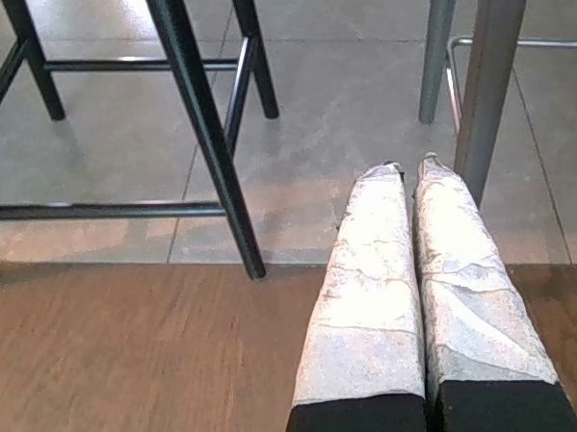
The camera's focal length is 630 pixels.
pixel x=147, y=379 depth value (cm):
75.9
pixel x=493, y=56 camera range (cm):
58.4
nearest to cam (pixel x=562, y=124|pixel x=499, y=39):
pixel x=499, y=39
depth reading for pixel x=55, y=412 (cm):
74.5
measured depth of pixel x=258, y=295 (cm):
81.8
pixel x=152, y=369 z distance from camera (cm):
76.6
